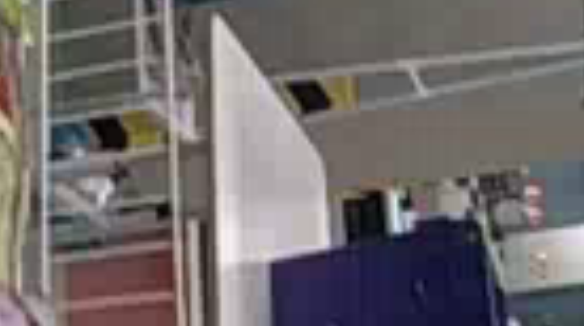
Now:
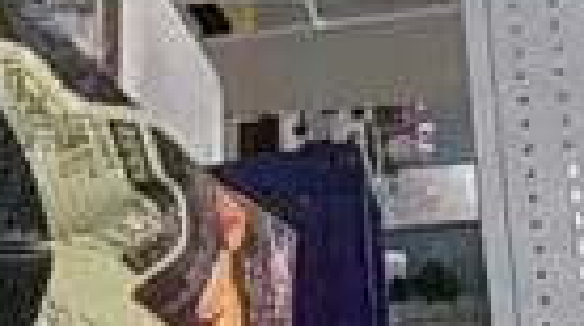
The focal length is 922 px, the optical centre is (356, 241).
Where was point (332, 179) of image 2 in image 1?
[447, 260]
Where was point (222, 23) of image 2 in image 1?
[321, 99]
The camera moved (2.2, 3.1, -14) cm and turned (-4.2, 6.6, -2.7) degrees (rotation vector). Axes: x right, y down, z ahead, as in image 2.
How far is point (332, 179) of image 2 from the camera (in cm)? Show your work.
Match in image 1: (447, 260)
Lens distortion: small
With the camera's turn undone = (447, 260) rotated by (4.2, -6.6, 2.7) degrees = (341, 194)
Parallax in y = 194 - 179 = 15 px
Pixels from centre = 194 - 241 = -47 px
Depth = (focal length * move down - pixels from centre * move ahead) / parallax = (922 * 3.1 - (-47) * (-14)) / 15 = (2858.2 - 658) / 15 = 2200.2 / 15 = 146.7 cm
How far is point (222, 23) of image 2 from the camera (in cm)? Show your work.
Match in image 1: (321, 99)
Lens distortion: small
With the camera's turn undone = (321, 99) rotated by (4.2, -6.6, 2.7) degrees = (221, 23)
Parallax in x = 221 - 222 = -1 px, too small to triangulate
Estimated depth ~ 238.5 cm
